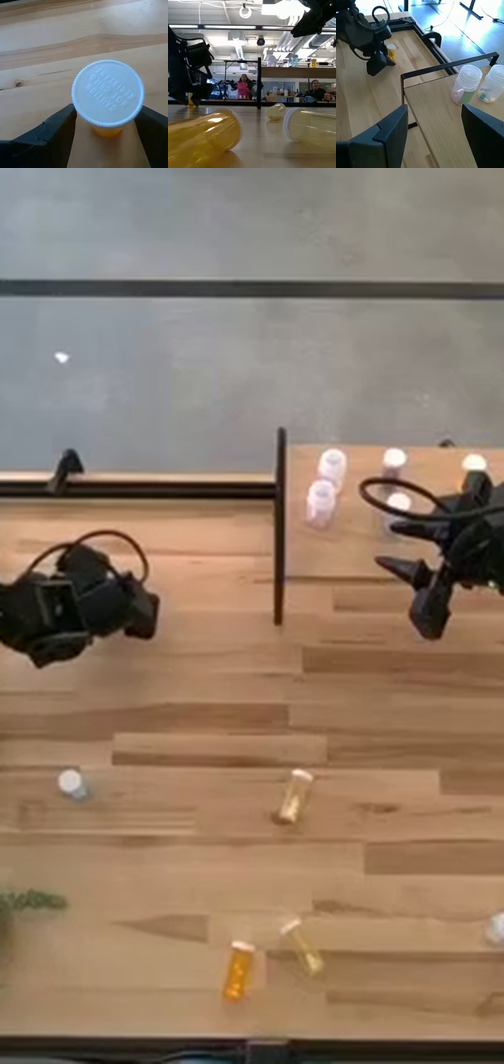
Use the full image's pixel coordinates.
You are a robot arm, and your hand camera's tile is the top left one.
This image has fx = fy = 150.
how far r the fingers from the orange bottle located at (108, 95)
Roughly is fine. Roughly 6cm.
